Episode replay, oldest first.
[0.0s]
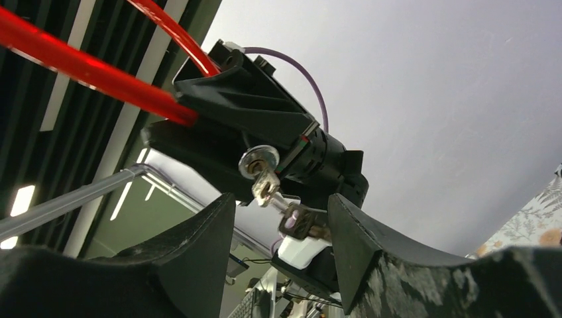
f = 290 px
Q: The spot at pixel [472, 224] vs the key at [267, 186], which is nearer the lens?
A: the key at [267, 186]
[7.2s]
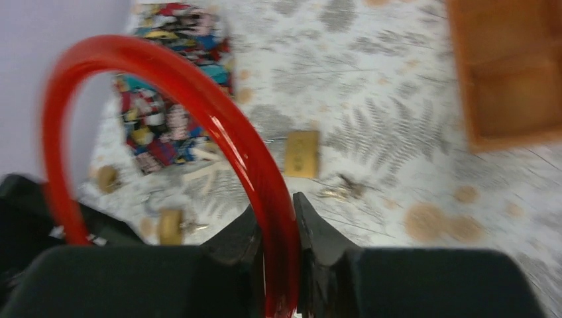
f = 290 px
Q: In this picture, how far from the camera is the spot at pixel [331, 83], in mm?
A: 415 mm
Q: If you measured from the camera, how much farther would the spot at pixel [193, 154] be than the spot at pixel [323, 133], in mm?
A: 81 mm
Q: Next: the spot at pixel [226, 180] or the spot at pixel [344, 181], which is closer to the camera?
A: the spot at pixel [344, 181]
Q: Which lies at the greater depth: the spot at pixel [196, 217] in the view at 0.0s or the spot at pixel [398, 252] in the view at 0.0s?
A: the spot at pixel [196, 217] in the view at 0.0s
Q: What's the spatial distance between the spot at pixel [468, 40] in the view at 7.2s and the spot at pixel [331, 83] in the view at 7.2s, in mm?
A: 172 mm
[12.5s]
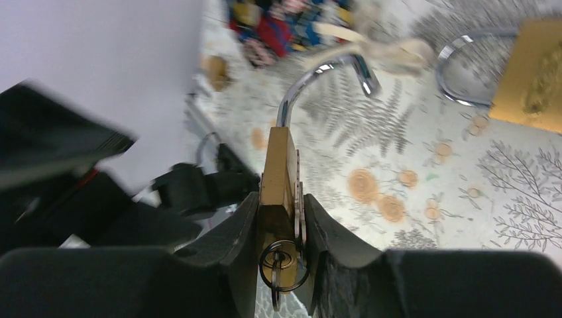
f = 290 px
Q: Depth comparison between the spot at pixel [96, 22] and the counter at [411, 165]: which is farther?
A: the spot at pixel [96, 22]
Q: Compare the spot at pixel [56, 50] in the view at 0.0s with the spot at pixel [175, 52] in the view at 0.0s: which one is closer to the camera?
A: the spot at pixel [56, 50] in the view at 0.0s
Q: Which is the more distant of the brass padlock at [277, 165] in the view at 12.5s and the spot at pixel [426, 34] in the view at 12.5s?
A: the spot at pixel [426, 34] in the view at 12.5s
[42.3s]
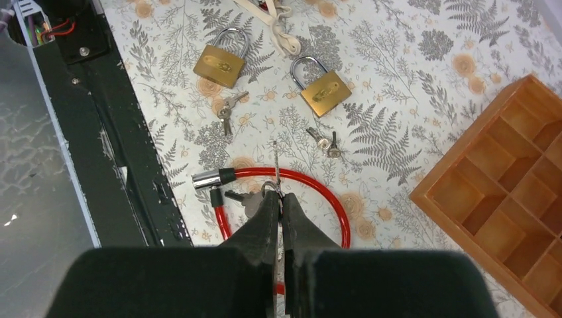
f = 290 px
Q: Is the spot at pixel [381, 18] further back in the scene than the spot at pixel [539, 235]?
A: yes
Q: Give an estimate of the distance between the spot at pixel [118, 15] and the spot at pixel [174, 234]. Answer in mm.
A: 371 mm
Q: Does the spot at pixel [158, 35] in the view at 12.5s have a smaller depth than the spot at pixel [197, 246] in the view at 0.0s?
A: no
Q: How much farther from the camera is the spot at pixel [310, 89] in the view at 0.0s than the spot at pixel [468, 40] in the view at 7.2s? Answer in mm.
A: 414 mm
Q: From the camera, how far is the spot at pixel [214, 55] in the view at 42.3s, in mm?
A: 450 mm
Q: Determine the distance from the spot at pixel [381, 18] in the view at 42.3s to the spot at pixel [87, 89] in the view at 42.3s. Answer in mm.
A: 497 mm
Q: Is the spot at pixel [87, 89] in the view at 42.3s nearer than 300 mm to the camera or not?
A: no
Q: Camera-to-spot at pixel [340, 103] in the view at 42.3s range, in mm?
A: 453 mm
